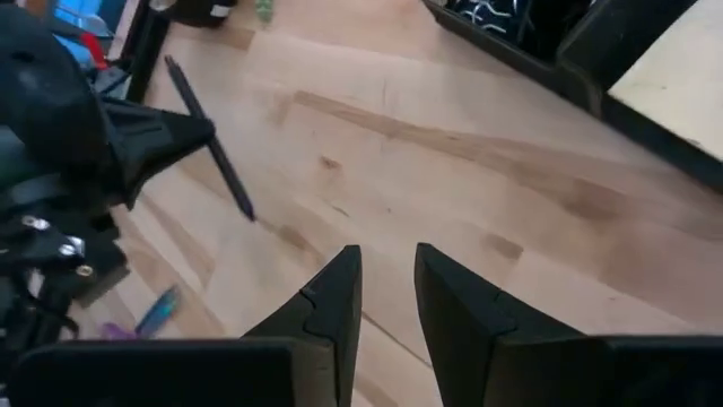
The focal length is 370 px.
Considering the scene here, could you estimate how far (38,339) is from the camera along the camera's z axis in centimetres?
54.4

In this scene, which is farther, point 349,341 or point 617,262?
point 617,262

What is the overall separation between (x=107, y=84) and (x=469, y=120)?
49.6cm

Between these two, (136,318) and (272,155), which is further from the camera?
(136,318)

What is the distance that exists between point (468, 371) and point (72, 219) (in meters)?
0.211

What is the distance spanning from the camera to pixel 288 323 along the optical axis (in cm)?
6.2

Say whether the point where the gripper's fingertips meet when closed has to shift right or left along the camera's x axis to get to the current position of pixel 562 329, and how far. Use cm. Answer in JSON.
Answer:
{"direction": "right", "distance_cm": 2.4}

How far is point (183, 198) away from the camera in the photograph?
40.3 cm

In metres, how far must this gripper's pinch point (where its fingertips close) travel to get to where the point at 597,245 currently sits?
0.126

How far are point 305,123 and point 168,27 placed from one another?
327mm

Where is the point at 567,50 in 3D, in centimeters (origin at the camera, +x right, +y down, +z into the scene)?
(8.5, -6.2, 14.9)

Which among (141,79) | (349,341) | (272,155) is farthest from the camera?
(141,79)

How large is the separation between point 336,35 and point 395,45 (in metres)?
0.064

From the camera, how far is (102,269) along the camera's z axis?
19.0 cm

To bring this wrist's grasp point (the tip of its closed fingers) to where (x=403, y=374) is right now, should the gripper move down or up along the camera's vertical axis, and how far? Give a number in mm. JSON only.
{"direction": "down", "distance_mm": 87}

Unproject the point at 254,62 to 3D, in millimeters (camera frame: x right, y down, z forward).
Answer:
(-106, -139, 366)

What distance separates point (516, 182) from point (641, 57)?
3.20 inches

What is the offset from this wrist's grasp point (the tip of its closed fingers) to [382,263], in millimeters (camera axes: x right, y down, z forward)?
(4, 23, 137)

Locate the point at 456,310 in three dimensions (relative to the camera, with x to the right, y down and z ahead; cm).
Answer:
(2.0, 2.2, 7.5)

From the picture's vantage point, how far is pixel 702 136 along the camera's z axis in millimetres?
158

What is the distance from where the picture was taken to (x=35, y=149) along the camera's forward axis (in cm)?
17.8

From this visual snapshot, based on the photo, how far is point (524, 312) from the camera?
67mm

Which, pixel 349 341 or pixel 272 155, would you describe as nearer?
pixel 349 341

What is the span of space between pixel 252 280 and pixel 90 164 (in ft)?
0.516

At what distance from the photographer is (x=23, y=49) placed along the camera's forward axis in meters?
0.150

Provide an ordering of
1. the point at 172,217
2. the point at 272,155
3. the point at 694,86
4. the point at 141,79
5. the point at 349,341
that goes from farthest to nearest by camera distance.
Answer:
the point at 141,79
the point at 172,217
the point at 272,155
the point at 694,86
the point at 349,341

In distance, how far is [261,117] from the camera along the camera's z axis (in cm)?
34.5
